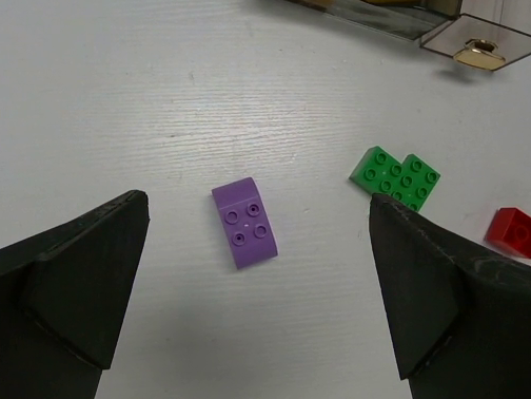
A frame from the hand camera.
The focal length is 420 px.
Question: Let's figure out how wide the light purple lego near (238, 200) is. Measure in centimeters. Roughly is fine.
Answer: Just about 3 cm.

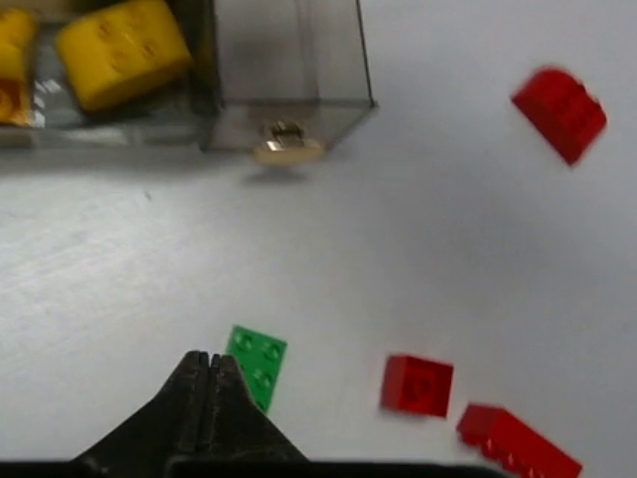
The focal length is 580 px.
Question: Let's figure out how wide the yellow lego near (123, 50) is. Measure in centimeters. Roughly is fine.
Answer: Just about 6 cm.

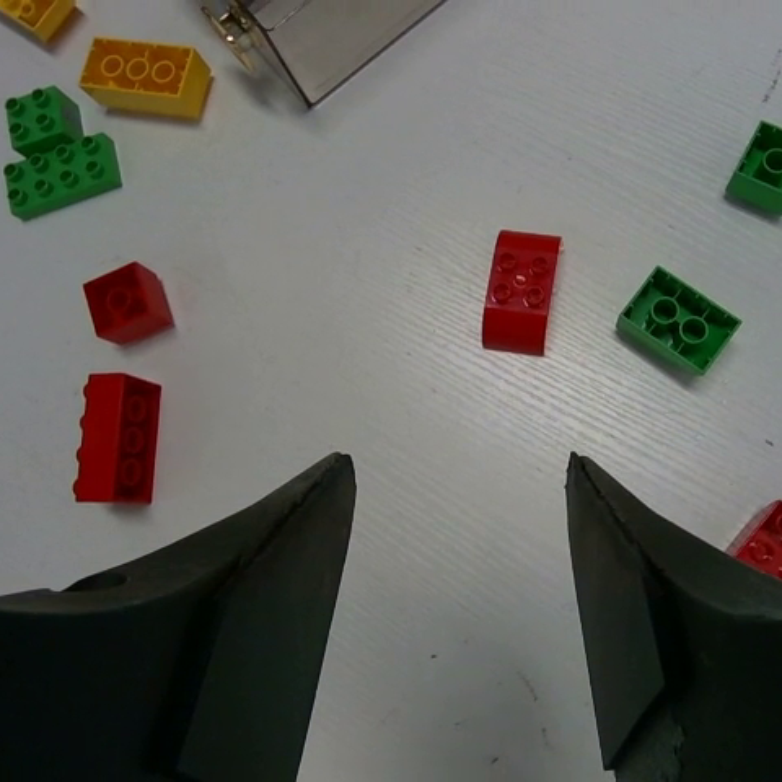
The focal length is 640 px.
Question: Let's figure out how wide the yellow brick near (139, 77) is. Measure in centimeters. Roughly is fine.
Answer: Just about 4 cm.

